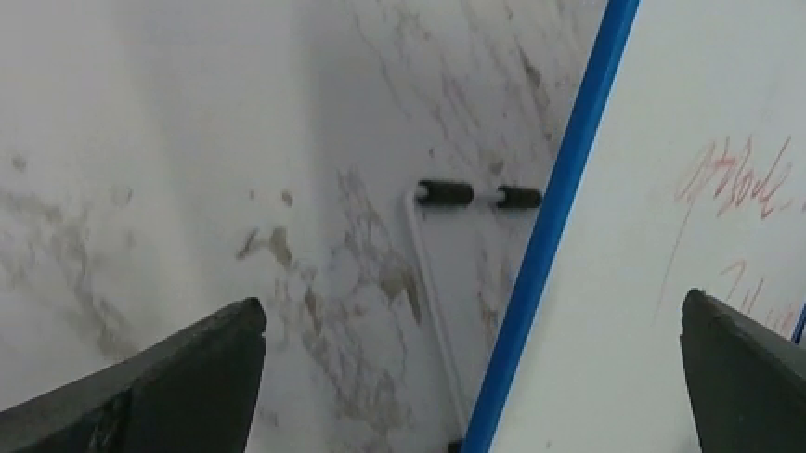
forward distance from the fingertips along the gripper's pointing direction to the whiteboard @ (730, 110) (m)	0.091
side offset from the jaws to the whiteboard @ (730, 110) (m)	right by 0.081
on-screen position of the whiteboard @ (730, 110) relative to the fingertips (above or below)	above
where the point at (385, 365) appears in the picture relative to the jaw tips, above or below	below
